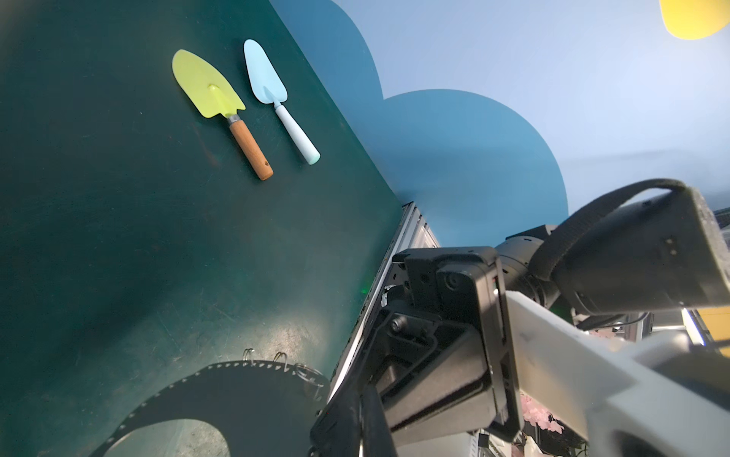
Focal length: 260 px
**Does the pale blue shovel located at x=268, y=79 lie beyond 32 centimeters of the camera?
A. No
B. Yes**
B. Yes

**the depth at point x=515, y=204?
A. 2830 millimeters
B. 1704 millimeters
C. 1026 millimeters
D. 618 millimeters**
D. 618 millimeters

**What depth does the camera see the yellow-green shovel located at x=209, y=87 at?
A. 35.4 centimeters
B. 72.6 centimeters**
A. 35.4 centimeters

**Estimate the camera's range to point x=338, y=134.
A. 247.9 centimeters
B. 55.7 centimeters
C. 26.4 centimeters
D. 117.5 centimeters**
B. 55.7 centimeters

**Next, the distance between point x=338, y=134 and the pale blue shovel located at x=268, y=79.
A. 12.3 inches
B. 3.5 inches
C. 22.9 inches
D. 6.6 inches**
D. 6.6 inches

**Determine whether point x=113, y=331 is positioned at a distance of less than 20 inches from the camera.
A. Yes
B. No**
A. Yes

